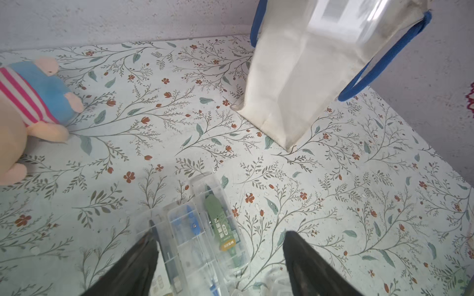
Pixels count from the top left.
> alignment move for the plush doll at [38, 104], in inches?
left: 10 inches, then up: 1 inch
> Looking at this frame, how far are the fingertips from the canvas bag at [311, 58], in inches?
9 inches
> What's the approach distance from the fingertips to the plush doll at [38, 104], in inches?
6 inches
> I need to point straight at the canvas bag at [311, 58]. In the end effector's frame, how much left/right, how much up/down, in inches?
right: 5 inches, then up: 3 inches
